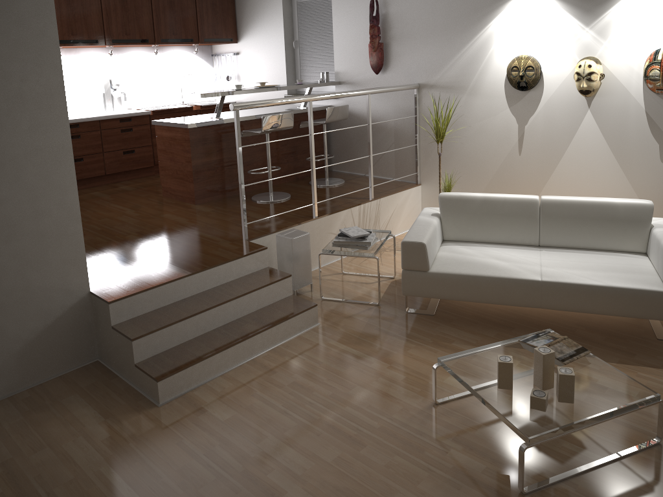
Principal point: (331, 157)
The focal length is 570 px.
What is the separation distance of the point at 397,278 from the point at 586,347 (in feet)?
5.13

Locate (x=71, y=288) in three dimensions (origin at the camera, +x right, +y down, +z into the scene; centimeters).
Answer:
(-156, 79, 340)

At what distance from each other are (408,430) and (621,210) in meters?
2.22

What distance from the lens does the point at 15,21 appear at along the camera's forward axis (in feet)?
10.0

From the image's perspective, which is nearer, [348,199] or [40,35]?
[40,35]

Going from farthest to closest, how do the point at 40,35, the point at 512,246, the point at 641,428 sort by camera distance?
1. the point at 512,246
2. the point at 40,35
3. the point at 641,428

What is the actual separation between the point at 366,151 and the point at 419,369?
339cm

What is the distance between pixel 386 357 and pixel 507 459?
101cm

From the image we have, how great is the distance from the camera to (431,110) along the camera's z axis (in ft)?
18.8

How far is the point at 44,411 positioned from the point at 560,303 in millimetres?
3025

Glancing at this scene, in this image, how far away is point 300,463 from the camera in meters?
2.57

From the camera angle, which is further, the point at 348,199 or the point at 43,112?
the point at 348,199

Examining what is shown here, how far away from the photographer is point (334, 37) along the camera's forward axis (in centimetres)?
648

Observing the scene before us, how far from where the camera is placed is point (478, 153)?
5422 millimetres

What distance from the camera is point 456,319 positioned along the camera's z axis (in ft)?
12.7

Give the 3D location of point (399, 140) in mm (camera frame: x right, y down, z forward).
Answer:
(724, -183, 6063)

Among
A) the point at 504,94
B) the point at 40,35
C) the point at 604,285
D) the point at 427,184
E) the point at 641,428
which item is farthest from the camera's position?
the point at 427,184

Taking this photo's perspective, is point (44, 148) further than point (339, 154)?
No

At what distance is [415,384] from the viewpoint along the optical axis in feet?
10.3

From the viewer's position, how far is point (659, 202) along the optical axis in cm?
439

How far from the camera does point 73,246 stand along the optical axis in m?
3.38

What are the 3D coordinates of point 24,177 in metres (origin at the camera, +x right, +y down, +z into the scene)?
(-1.71, 0.11, 3.15)

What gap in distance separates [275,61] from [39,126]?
14.1 feet
